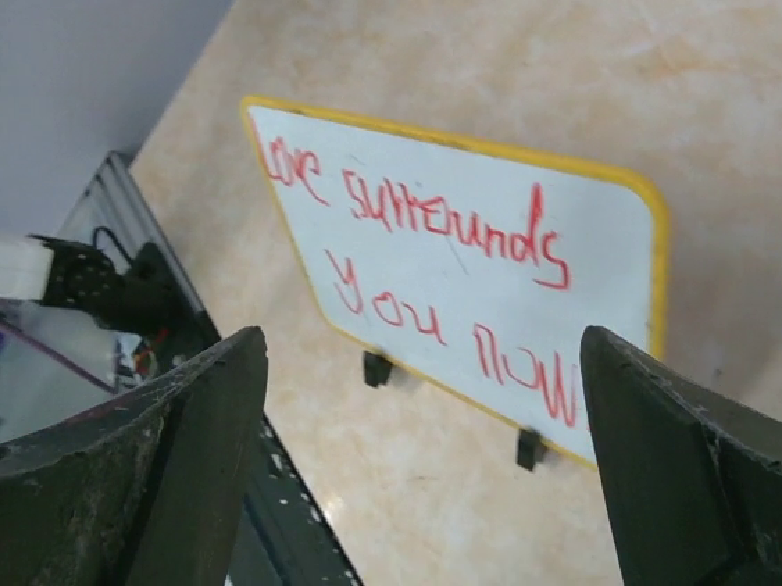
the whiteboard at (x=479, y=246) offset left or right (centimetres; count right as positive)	2.5
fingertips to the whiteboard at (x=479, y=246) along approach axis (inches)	5.2
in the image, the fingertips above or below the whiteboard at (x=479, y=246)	below
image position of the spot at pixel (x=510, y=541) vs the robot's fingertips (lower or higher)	lower
